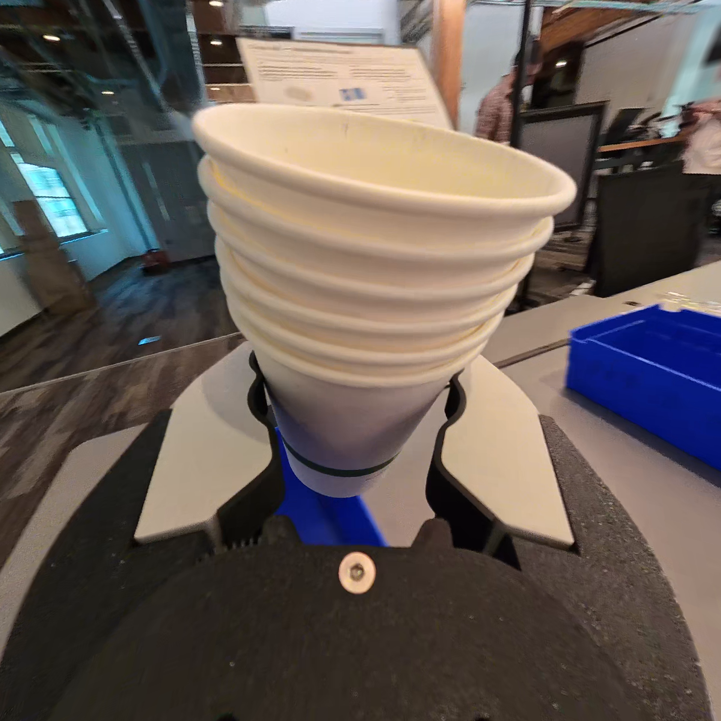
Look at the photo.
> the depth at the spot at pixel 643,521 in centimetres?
31.5
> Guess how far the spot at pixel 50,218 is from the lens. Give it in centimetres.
462.0
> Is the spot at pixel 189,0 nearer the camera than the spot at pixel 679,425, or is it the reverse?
spot at pixel 679,425
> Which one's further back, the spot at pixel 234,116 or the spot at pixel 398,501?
spot at pixel 398,501
